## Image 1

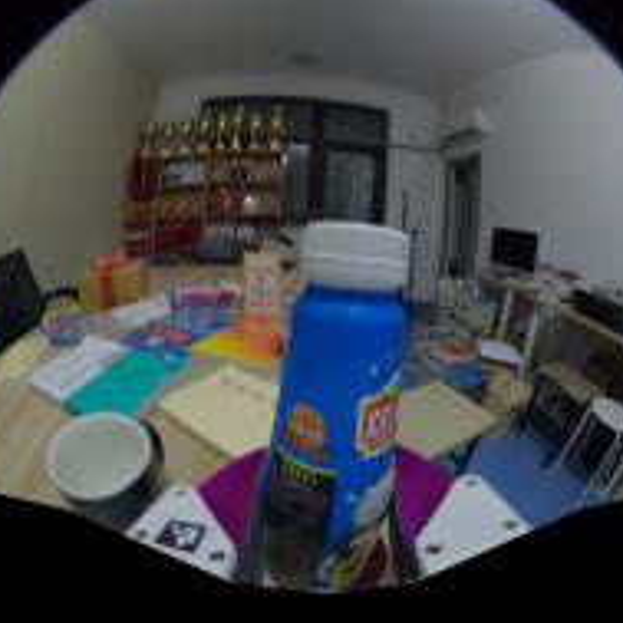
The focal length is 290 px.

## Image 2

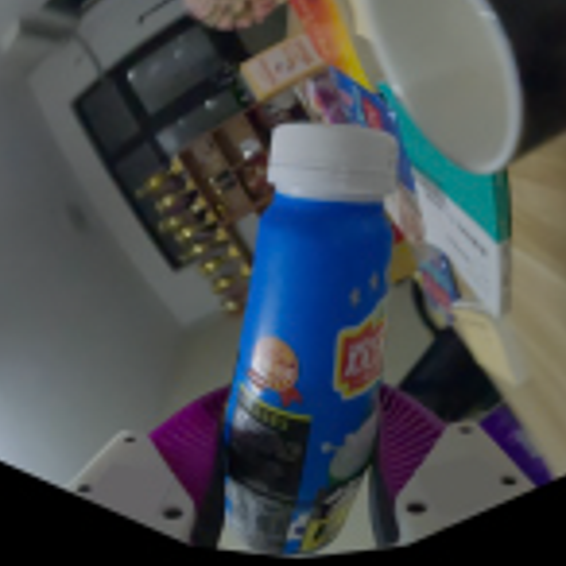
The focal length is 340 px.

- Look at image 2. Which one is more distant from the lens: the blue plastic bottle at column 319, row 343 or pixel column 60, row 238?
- My answer is pixel column 60, row 238.
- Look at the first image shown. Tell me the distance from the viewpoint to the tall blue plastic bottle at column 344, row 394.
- It's about 0.08 m away.
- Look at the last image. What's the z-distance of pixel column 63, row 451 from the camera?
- Looks like 1.81 m.
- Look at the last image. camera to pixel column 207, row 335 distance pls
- The camera is 3.68 m from pixel column 207, row 335.
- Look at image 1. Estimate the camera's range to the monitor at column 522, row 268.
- Looks like 1.85 m.
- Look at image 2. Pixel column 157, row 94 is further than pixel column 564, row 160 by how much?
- Pixel column 157, row 94 is 2.72 m farther back.
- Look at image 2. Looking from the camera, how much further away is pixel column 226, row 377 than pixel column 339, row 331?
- Around 2.81 m deeper.
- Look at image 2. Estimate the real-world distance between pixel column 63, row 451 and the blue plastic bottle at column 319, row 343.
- roughly 2.66 m
